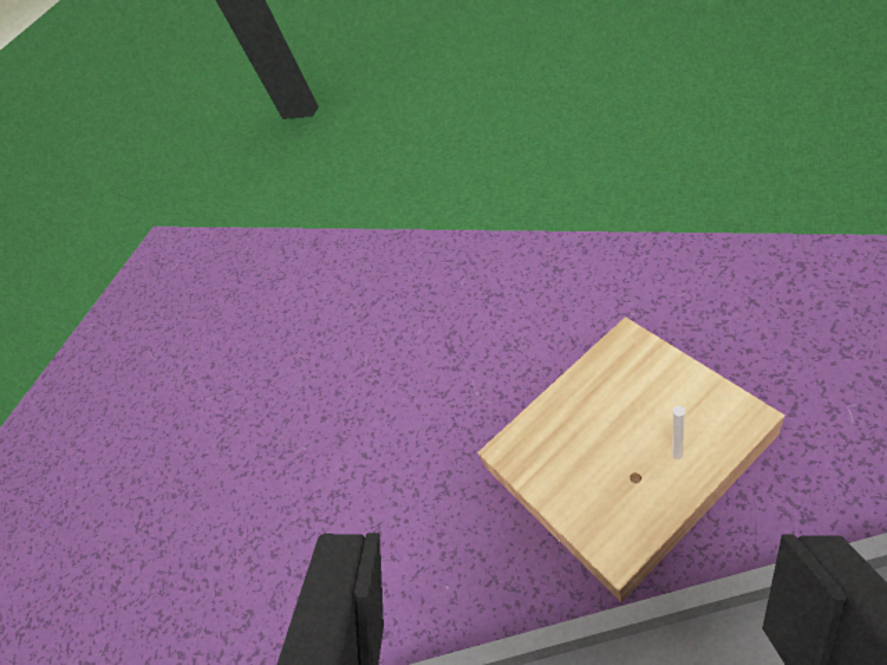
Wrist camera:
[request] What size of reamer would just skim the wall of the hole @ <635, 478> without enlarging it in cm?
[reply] 0.5 cm
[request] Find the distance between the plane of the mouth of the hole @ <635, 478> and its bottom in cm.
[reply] 0.6 cm
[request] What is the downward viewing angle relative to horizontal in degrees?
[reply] 49°
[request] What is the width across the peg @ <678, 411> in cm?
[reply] 0.4 cm
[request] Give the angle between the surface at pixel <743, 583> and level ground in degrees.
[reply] 1°
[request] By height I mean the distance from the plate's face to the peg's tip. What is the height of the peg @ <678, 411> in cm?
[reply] 4.0 cm
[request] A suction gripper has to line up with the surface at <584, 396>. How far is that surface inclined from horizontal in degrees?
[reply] 0°
